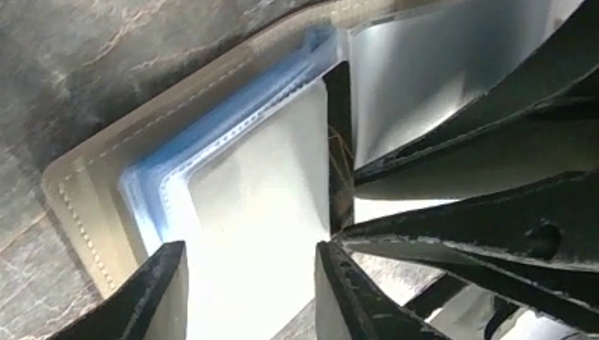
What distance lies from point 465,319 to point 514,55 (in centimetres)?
22.3

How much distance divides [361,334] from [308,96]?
89mm

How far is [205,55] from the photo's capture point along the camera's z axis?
0.508ft

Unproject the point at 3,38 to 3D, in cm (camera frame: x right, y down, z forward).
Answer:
(-5.6, -2.5, 12.0)

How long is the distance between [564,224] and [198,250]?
0.089 meters

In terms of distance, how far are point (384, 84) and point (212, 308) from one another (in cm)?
8.1

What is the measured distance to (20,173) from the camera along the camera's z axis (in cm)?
13.9

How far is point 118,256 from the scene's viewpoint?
174mm

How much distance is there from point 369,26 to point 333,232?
66mm

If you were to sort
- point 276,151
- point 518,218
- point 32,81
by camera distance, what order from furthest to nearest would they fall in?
point 276,151
point 518,218
point 32,81

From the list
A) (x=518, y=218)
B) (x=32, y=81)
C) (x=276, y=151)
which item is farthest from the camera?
(x=276, y=151)

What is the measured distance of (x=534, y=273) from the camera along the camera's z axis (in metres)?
0.174

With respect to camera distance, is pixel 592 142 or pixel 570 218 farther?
pixel 592 142

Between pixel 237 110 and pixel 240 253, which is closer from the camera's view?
pixel 237 110

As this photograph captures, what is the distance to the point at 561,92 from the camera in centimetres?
14.6

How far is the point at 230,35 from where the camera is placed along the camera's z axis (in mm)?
157

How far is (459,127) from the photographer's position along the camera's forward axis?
0.573ft

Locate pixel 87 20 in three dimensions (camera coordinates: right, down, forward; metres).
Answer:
(-0.043, -0.030, 0.130)

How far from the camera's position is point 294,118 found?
171 mm

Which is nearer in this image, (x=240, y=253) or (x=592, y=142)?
(x=592, y=142)

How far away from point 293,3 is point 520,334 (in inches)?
13.91

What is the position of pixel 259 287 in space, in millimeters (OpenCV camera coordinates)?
(-12, 36, 201)

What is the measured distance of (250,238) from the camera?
7.28 inches
